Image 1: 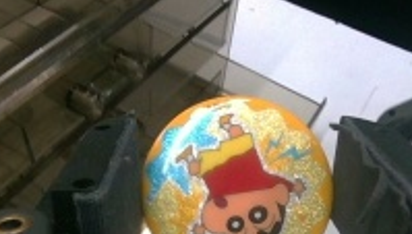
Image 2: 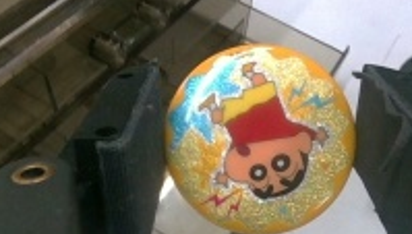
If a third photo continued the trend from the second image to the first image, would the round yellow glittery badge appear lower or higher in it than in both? Lower
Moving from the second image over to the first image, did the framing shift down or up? Up
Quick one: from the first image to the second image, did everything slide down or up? Up
